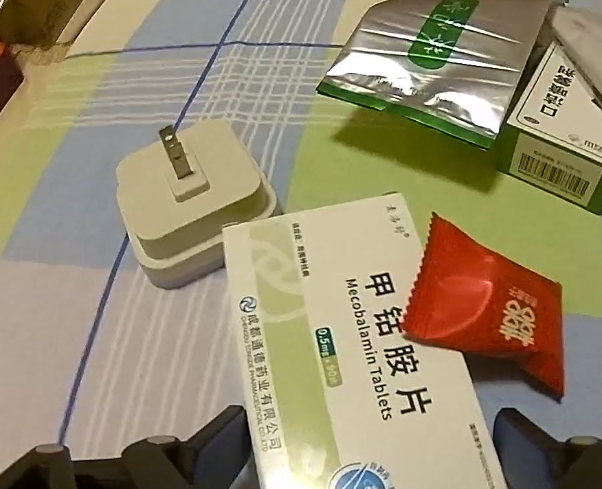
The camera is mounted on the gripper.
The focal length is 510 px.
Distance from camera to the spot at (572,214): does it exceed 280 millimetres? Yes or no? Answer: No.
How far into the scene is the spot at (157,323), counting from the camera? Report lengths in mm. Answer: 202 millimetres.
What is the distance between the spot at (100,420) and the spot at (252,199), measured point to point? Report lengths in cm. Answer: 10.5 centimetres.
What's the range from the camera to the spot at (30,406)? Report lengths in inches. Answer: 7.3 inches.
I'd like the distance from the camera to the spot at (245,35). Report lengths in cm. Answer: 31.7 centimetres.
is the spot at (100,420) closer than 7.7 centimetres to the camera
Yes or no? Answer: No.
